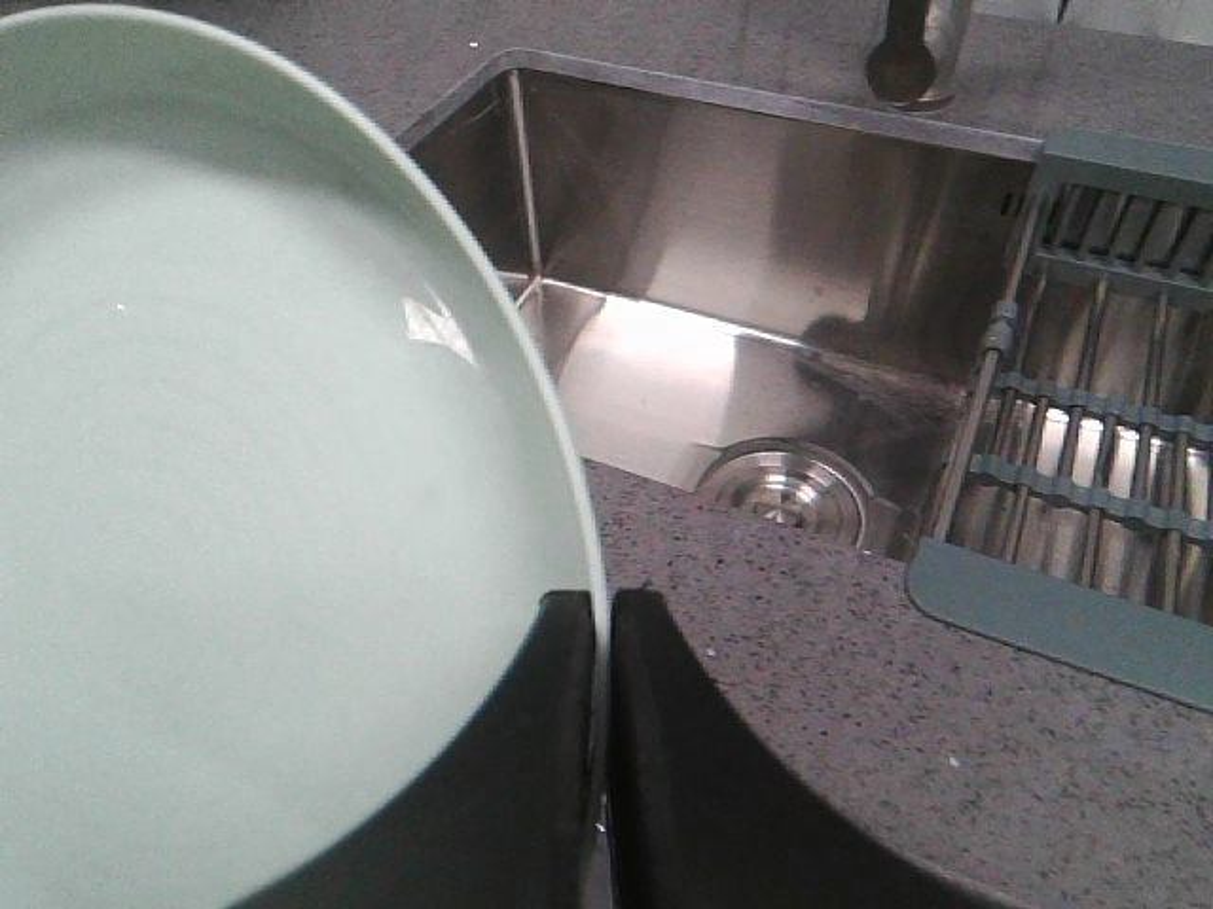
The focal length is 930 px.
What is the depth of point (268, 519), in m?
0.152
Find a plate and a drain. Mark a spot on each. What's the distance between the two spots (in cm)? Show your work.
Plate: pixel (296, 510), depth ≈ 15.2 cm
Drain: pixel (789, 483), depth ≈ 62.0 cm
Gap in the image plane ≈ 17.5 cm
Depth gap = 62.0 - 15.2 = 46.8 cm
Total distance = √(gap in the image plane² + depth gap²) = √(17.5² + 46.8²) = 50.0 cm
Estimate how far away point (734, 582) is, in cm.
33.4
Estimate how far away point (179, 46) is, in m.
0.133
